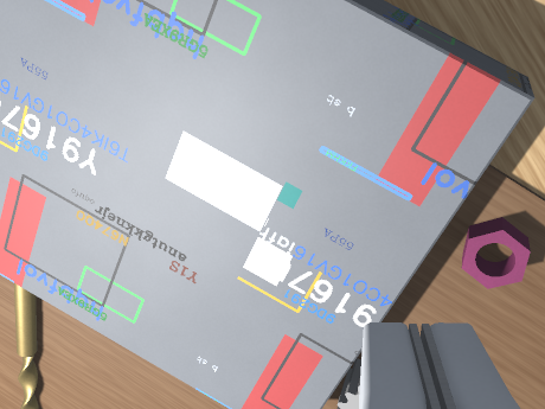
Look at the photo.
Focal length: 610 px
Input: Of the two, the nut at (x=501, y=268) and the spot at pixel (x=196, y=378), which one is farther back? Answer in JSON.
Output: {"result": "spot at pixel (x=196, y=378)"}
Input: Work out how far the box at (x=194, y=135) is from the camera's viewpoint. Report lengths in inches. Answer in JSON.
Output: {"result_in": 7.4}
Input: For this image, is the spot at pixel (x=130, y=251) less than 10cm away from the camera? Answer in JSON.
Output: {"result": false}
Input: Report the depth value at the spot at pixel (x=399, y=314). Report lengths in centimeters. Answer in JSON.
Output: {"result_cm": 22.4}
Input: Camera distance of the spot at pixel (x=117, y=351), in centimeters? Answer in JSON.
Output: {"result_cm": 27.7}
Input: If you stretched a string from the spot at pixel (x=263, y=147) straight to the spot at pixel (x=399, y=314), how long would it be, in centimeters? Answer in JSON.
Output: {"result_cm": 8.7}
